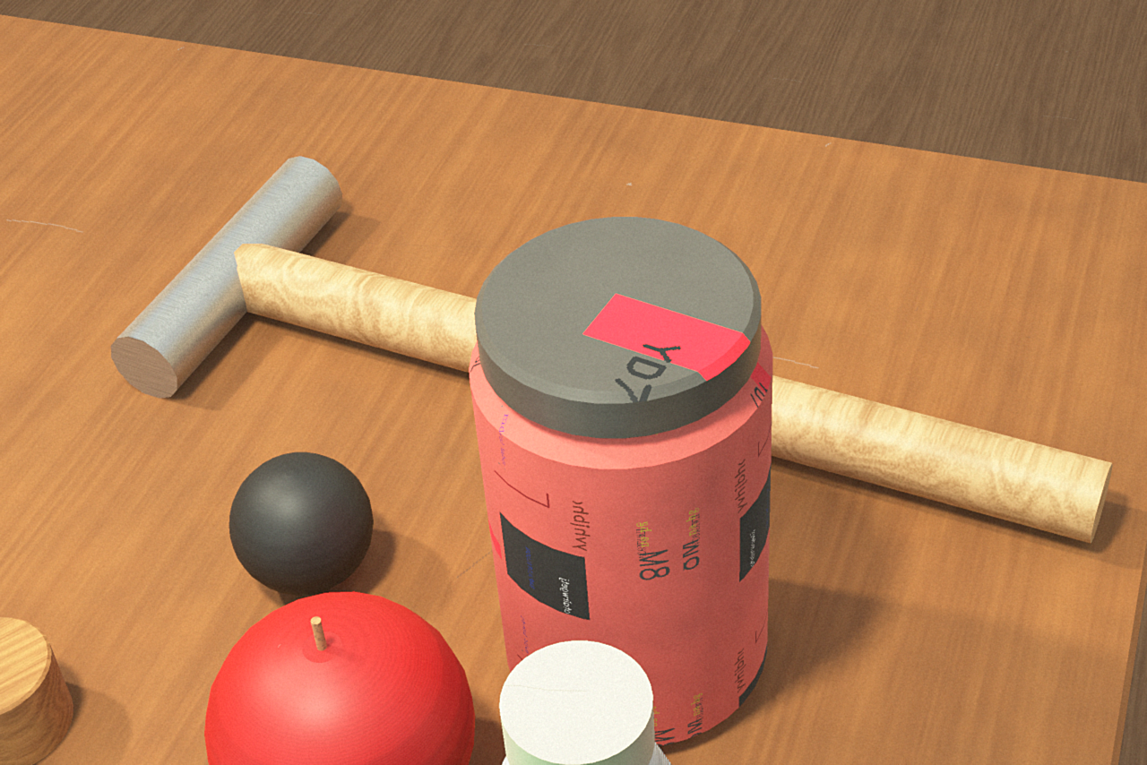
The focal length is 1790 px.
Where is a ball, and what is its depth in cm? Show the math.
Location: (301, 523)
Opposite edges: (236, 555), (364, 491)
Size in pixels = √((364 - 236)² + (555 - 491)²) = 143 px
True size ≈ 4.2 cm
Depth = focal length × true size / size in pixels = 1790 × 4.2 / 143 = 52.6 cm
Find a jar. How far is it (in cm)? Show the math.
Location: (630, 456)
Opposite edges: (482, 478), (770, 483)
Size in pixels = √((770 - 482)² + (483 - 478)²) = 288 px
True size ≈ 7.2 cm
Depth = focal length × true size / size in pixels = 1790 × 7.2 / 288 = 44.8 cm
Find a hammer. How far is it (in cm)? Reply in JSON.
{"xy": [446, 337], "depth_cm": 59.9}
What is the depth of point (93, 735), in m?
0.510
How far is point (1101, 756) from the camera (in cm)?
48.5
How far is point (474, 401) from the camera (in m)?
0.439
